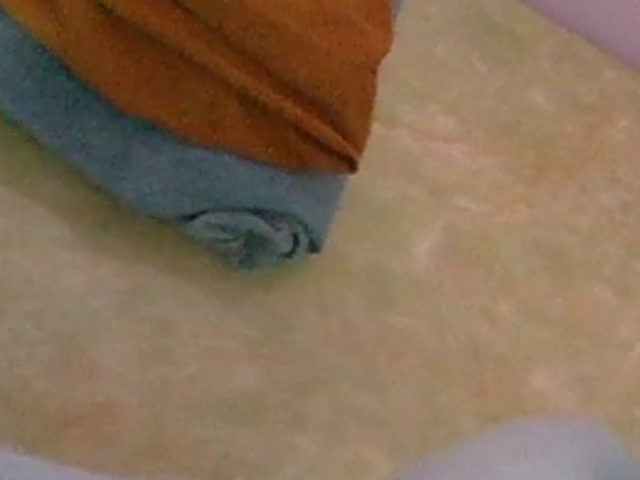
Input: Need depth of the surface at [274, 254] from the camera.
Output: The camera sees the surface at [274, 254] at a depth of 18.5 inches.
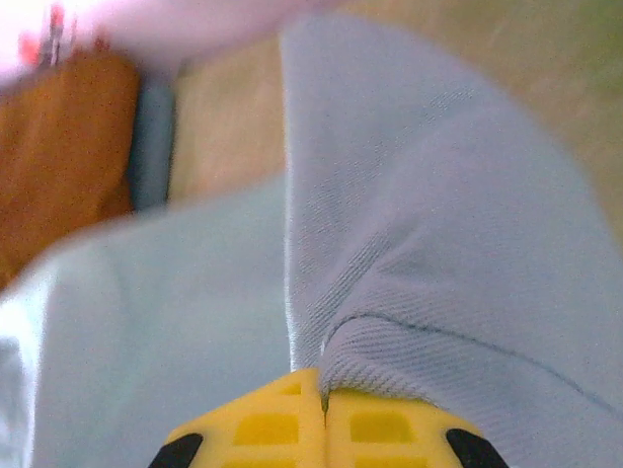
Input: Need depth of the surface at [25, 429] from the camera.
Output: The camera sees the surface at [25, 429] at a depth of 15.3 inches.
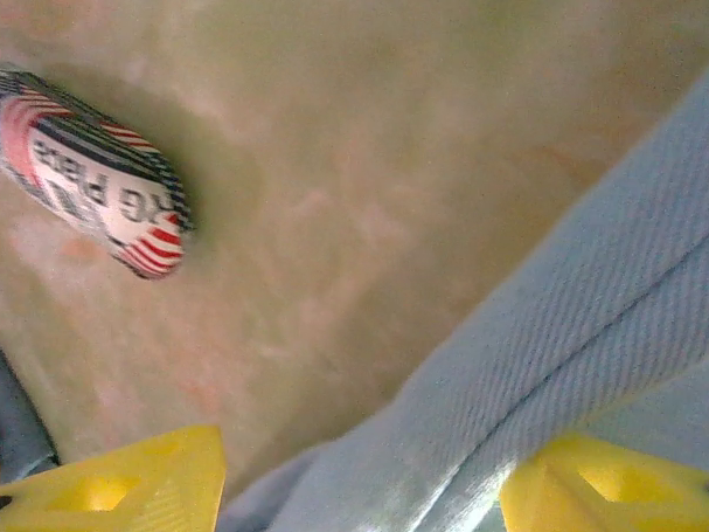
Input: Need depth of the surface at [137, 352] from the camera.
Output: The camera sees the surface at [137, 352] at a depth of 10.1 inches.
